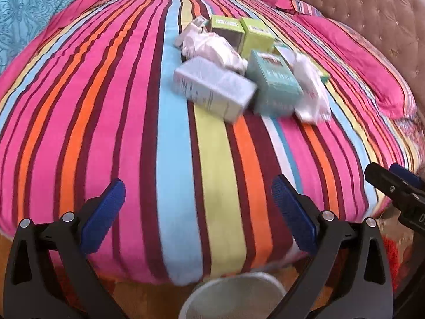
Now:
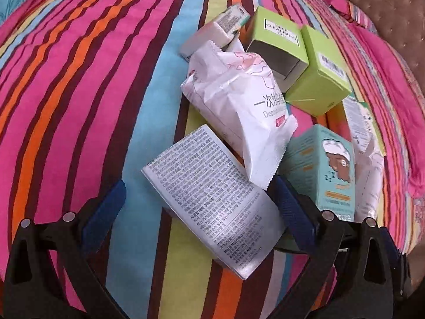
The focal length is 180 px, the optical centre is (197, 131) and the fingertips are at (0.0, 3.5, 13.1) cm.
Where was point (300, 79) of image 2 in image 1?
[243, 41]
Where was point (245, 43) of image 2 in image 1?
[208, 30]
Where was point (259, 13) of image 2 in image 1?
[213, 18]
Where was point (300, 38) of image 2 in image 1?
[238, 23]
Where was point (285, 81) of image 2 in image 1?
[237, 47]
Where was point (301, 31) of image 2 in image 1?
[240, 20]
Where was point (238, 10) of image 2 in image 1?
[201, 18]
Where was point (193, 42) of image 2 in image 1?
[180, 38]
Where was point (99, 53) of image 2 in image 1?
[125, 52]
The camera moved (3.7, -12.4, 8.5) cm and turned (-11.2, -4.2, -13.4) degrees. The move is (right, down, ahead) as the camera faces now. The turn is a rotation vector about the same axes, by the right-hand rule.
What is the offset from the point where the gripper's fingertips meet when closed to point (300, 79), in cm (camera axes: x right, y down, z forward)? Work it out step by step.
Same point in image 1: (243, 41)
Lens distortion: too large to triangulate
Depth ≈ 14.0 cm
Right of the camera ≈ 9.4 cm
Down from the camera ≈ -4.7 cm
Offset = (right, down, depth) − fingertips = (9.4, -4.7, 14.0) − (0.0, 3.5, 13.1) = (9.4, -8.2, 0.9) cm
Between the fingers? no
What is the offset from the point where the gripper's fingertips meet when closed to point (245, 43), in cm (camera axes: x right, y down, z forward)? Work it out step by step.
Same point in image 1: (208, 30)
Lens distortion: too large to triangulate
Depth ≈ 14.2 cm
Right of the camera ≈ 4.2 cm
Down from the camera ≈ -7.8 cm
Offset = (right, down, depth) − fingertips = (4.2, -7.8, 14.2) − (0.0, 3.5, 13.1) = (4.2, -11.3, 1.1) cm
Between the fingers? no
